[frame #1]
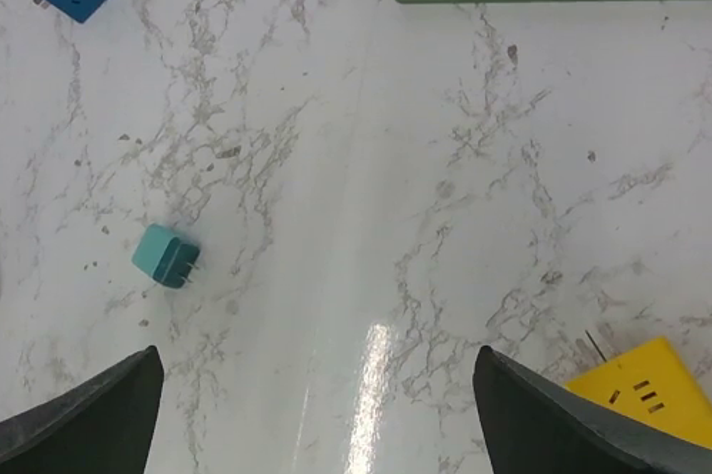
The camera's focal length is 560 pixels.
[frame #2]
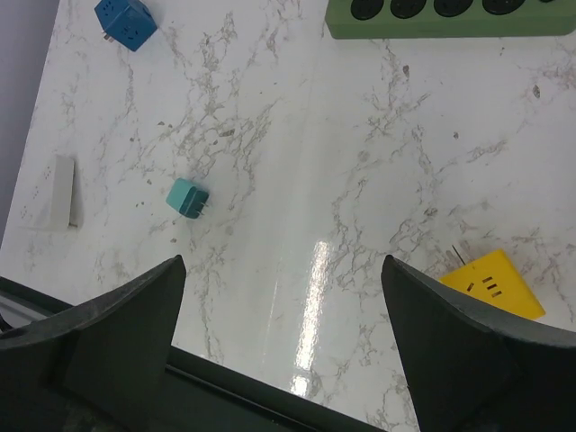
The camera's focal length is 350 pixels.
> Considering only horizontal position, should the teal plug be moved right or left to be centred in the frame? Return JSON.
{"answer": "right"}
